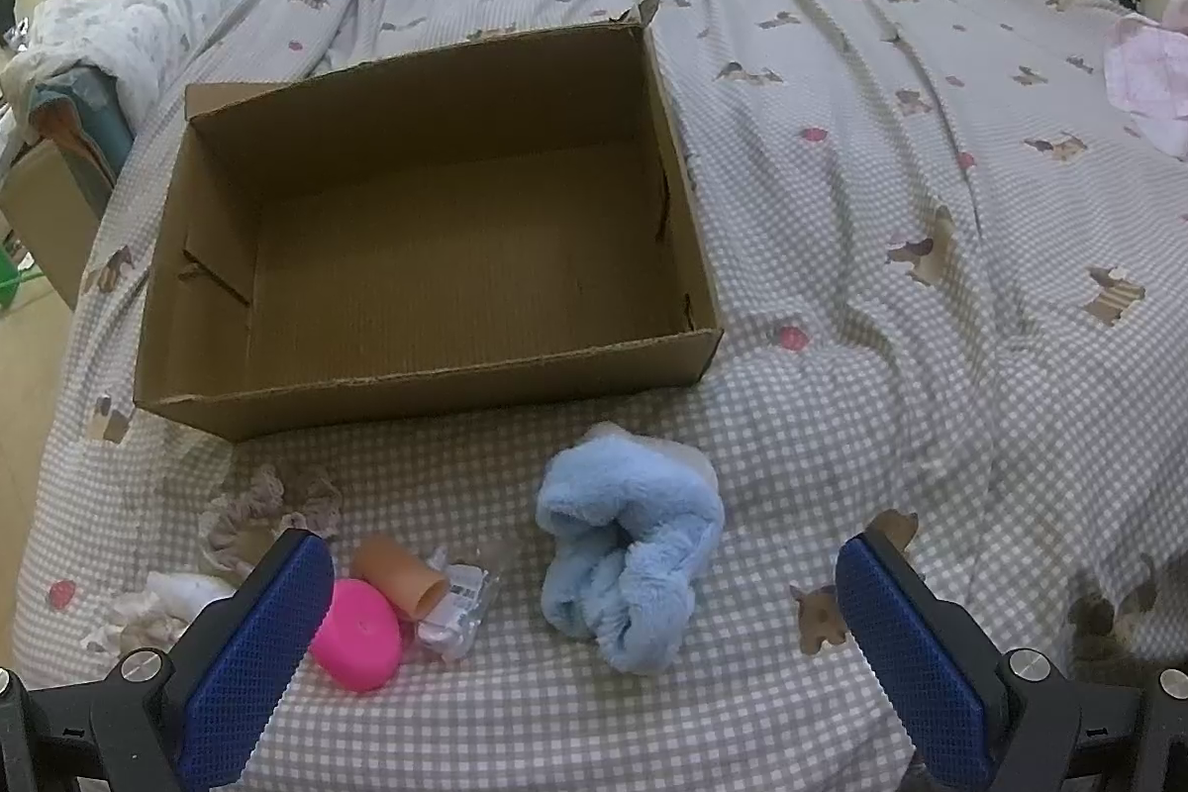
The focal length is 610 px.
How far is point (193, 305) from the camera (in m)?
0.301
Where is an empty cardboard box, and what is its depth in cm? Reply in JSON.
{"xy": [435, 387], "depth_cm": 25.8}
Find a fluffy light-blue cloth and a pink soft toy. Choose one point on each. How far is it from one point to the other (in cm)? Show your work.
Fluffy light-blue cloth: pixel (630, 560), depth ≈ 21.3 cm
Pink soft toy: pixel (360, 635), depth ≈ 22.3 cm
Difference in the image plane ≈ 11.7 cm
Depth difference = 22.3 − 21.3 = 1.0 cm
Total distance = √(difference in the image plane² + depth difference²) = √(11.7² + 1.0²) = 11.7 cm
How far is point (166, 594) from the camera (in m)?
0.238
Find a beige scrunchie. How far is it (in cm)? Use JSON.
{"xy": [266, 506], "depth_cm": 26.5}
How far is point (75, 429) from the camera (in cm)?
34.9
